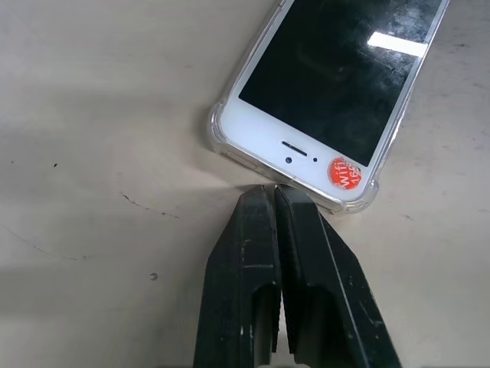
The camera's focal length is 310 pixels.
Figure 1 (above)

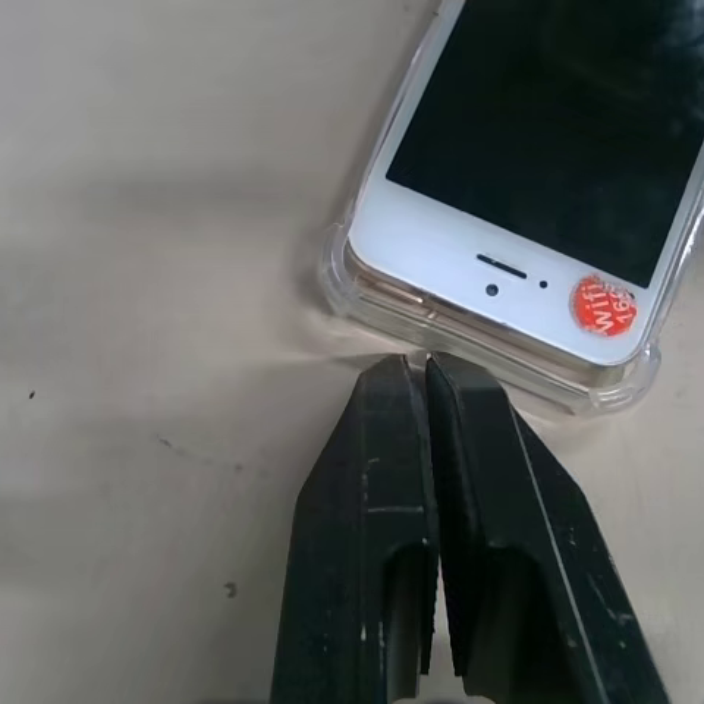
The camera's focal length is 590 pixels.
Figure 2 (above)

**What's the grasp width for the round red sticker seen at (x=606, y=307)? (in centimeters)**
1.1 centimeters

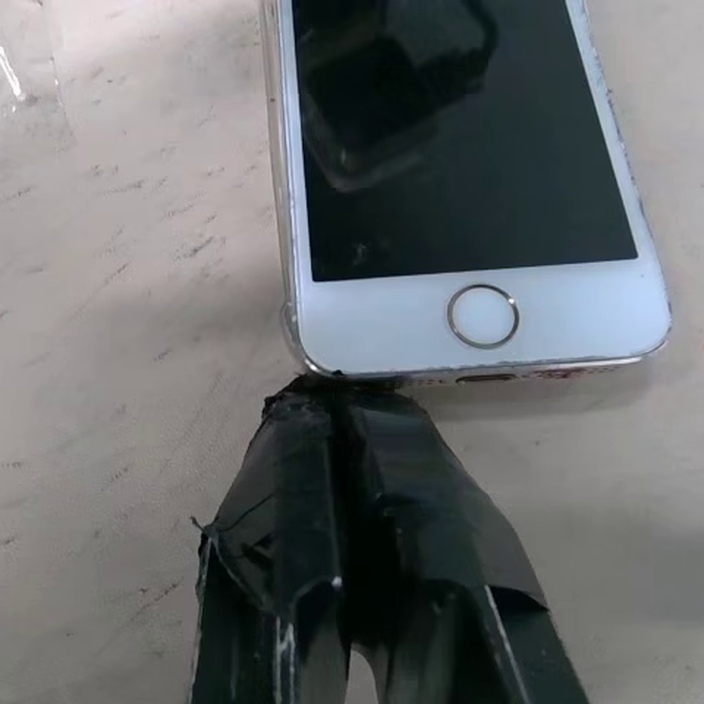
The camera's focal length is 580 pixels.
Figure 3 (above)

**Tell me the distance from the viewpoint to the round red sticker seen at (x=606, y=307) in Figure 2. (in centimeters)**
9.9 centimeters

